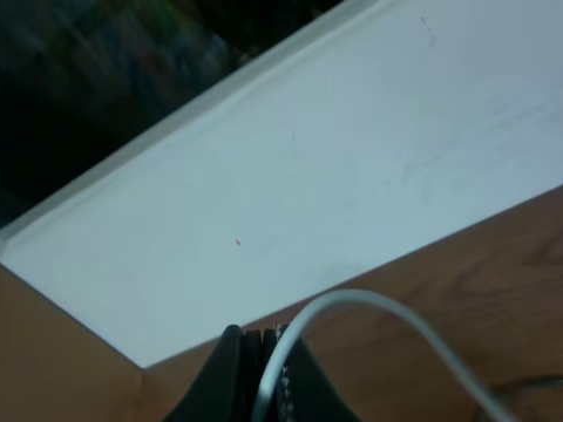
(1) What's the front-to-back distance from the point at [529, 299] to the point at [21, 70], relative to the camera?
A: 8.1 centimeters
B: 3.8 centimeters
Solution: A: 8.1 centimeters
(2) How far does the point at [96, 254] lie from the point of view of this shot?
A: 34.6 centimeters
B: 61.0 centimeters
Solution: B: 61.0 centimeters
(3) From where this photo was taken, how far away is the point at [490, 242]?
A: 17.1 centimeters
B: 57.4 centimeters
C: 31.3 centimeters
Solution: B: 57.4 centimeters
